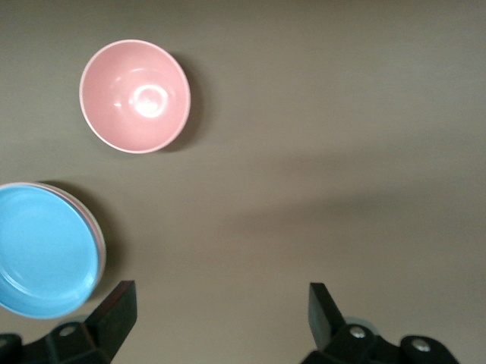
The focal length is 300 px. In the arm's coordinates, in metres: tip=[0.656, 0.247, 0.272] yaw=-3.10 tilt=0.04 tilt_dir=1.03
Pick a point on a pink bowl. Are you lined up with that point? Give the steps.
Pink bowl: at (134, 87)
Where the gripper would land: (239, 196)
Gap right in the picture ≈ -0.140 m
Gap up in the picture ≈ 0.154 m
Picture right, in the arm's axes = (cos(yaw), sin(yaw)) = (cos(-3.10), sin(-3.10)) = (-0.999, -0.042)
Picture up, in the arm's axes = (-sin(yaw), cos(yaw)) = (0.042, -0.999)
Move = gap right × picture right + gap up × picture up = -0.140 × (-0.999, -0.042) + 0.154 × (0.042, -0.999) = (0.146, -0.148) m
Target = tip + move = (0.656, 0.247) + (0.146, -0.148) = (0.802, 0.099) m
Length of the move = √(0.146² + (-0.148)²) = 0.208 m
Lined up (within 0.02 m)? 0.208 ≥ 0.02, so no
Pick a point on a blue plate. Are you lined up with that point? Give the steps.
Blue plate: at (49, 267)
Where the gripper would land: (239, 196)
Gap right in the picture ≈ -0.288 m
Gap up in the picture ≈ -0.104 m
Picture right, in the arm's axes = (cos(yaw), sin(yaw)) = (cos(-3.10), sin(-3.10)) = (-0.999, -0.042)
Picture up, in the arm's axes = (-sin(yaw), cos(yaw)) = (0.042, -0.999)
Move = gap right × picture right + gap up × picture up = -0.288 × (-0.999, -0.042) + (-0.104) × (0.042, -0.999) = (0.283, 0.116) m
Target = tip + move = (0.656, 0.247) + (0.283, 0.116) = (0.939, 0.363) m
Length of the move = √(0.283² + 0.116²) = 0.306 m
Lined up (within 0.02 m)? 0.306 ≥ 0.02, so no
